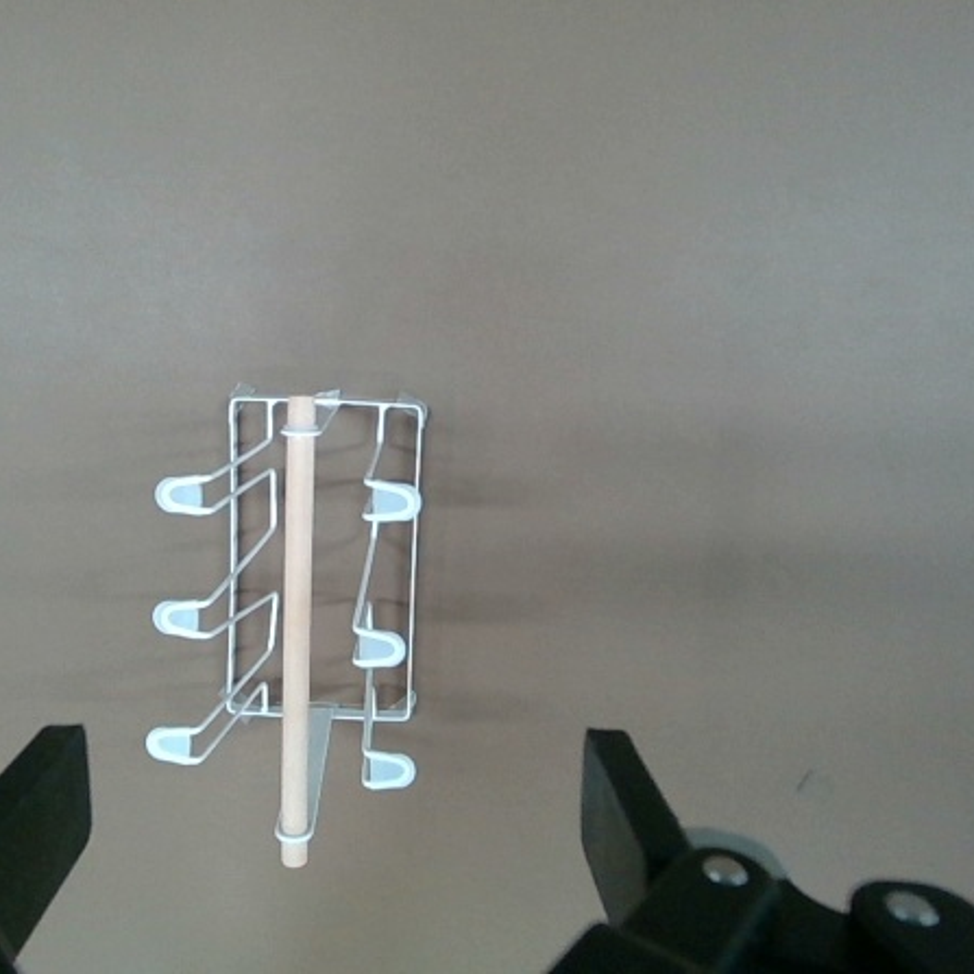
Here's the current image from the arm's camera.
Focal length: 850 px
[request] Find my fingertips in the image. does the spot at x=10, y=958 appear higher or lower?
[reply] lower
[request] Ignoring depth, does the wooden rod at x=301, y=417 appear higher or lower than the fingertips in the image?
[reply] higher
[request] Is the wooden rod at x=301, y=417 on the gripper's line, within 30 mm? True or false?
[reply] false
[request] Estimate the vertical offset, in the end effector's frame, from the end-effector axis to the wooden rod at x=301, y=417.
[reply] 61 mm up
